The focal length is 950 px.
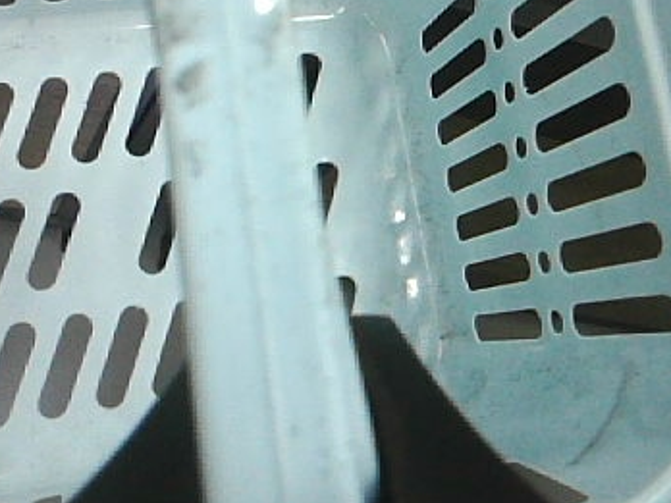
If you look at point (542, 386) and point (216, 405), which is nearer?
point (216, 405)

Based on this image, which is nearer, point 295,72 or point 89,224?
point 295,72

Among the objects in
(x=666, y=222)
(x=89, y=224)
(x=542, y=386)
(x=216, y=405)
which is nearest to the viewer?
(x=216, y=405)

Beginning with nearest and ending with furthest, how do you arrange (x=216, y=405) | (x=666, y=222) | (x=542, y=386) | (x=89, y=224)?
(x=216, y=405) < (x=666, y=222) < (x=542, y=386) < (x=89, y=224)

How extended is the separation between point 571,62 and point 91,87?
0.162m

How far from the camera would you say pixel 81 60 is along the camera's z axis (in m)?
0.322

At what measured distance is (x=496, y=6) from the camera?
272 millimetres

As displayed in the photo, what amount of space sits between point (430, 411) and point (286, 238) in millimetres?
21

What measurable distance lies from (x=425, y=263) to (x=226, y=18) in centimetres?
25.0

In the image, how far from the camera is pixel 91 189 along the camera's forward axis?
319 mm

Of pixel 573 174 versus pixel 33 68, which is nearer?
pixel 573 174

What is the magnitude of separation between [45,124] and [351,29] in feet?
0.368

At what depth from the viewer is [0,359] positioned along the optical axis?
30.9 cm

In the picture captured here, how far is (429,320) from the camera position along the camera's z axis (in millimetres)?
330

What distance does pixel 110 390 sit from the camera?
1.029ft

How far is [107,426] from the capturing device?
1.017 ft

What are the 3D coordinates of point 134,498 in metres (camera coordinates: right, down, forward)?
(-0.016, 0.019, 0.078)

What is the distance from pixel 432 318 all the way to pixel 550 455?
0.313ft

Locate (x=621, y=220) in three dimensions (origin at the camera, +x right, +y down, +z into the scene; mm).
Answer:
(69, -8, 236)

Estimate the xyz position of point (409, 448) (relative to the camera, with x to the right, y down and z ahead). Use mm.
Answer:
(6, 17, 84)

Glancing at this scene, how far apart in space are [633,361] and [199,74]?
17.8cm

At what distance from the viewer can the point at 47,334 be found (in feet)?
1.025

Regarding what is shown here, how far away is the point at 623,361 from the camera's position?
0.789 feet
